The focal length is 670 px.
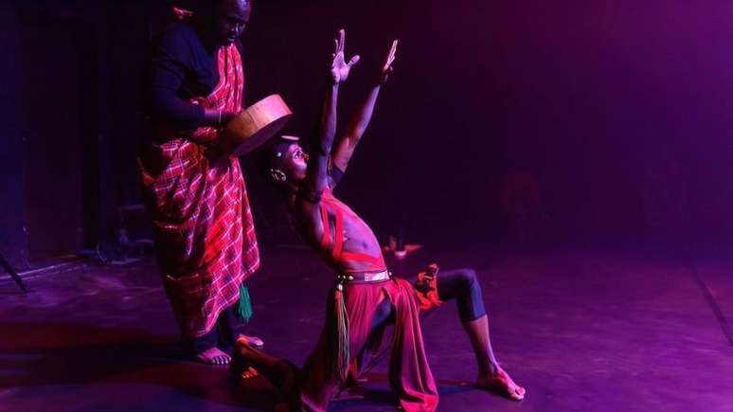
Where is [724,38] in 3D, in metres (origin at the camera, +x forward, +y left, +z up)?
(8.95, -4.81, 2.25)

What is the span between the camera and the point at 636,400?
2623 mm

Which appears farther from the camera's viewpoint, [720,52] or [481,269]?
[720,52]

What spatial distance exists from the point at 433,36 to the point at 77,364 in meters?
7.31

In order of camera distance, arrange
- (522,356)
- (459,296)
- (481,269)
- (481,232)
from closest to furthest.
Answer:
(459,296) < (522,356) < (481,269) < (481,232)

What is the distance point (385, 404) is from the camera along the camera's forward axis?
261 centimetres

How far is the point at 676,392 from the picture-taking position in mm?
2705

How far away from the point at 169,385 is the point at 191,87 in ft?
4.35

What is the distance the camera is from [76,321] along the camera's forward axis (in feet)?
13.2

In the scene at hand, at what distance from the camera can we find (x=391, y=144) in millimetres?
9797

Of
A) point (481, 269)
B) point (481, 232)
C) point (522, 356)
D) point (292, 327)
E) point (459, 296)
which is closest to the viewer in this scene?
point (459, 296)

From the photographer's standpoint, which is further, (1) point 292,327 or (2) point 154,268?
(2) point 154,268

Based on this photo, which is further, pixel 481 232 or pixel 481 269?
pixel 481 232

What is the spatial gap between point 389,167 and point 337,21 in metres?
2.22

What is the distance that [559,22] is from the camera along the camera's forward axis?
30.0ft

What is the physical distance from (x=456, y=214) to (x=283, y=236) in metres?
3.07

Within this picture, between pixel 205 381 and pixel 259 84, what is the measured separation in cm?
677

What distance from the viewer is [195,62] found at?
2.97 meters

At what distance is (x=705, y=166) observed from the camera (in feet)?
31.3

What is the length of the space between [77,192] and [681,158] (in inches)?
314

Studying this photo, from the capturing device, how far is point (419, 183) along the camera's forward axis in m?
10.0

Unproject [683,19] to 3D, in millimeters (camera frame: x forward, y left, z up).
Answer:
(8977, -4265, 2512)

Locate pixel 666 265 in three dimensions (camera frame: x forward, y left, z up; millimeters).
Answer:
(5953, -2676, -533)
